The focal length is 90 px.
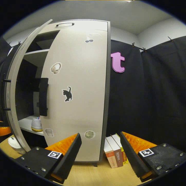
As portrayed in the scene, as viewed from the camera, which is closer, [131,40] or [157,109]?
[157,109]

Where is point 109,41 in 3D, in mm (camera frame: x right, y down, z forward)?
(71, -265, 301)

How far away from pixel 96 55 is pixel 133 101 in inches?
25.47

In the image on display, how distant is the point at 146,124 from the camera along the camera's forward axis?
0.692 metres

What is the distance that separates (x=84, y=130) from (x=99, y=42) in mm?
415

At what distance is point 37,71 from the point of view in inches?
21.88

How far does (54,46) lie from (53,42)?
36 mm

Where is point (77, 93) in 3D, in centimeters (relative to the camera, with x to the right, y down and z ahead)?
(-5.2, 0.2, 28.0)

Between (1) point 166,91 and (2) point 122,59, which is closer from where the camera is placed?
(1) point 166,91

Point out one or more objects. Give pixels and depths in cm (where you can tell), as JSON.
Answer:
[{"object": "white shoe", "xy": [37, 124], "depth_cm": 28.7}, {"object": "cabinet", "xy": [80, 98], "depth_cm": 28.1}, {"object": "wooden table", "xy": [90, 175]}]

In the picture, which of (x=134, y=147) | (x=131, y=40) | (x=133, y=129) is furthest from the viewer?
(x=131, y=40)

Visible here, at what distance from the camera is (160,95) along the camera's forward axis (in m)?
0.605

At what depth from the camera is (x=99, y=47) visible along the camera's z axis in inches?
11.55

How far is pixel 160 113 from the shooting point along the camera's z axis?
1.904 ft

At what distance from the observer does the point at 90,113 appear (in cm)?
28.6

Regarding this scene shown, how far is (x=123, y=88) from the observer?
73.5 centimetres

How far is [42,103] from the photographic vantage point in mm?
228

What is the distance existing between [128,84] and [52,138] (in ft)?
2.523
